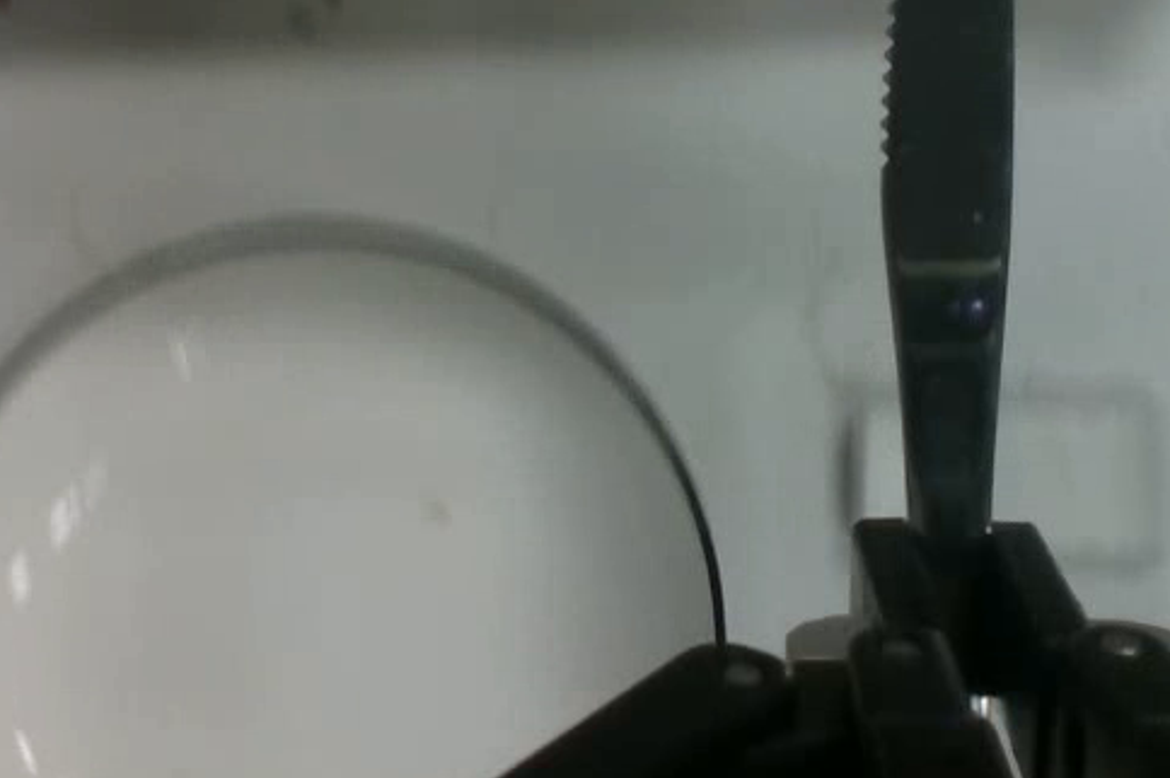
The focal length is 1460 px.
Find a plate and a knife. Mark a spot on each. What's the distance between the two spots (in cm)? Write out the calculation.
Plate: pixel (296, 583), depth ≈ 33.4 cm
Knife: pixel (946, 247), depth ≈ 16.6 cm
Gap in the image plane ≈ 13.8 cm
Depth gap = 33.4 − 16.6 = 16.8 cm
Straight-line distance = √(gap in the image plane² + depth gap²) = √(13.8² + 16.8²) = 21.7 cm
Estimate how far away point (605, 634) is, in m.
0.330
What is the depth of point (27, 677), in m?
0.331
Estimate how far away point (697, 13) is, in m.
0.347
